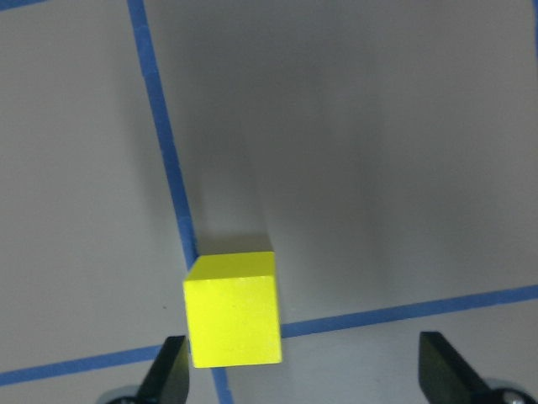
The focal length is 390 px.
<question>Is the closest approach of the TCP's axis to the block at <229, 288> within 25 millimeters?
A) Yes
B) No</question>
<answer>B</answer>
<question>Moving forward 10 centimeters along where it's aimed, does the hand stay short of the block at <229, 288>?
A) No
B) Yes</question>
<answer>A</answer>
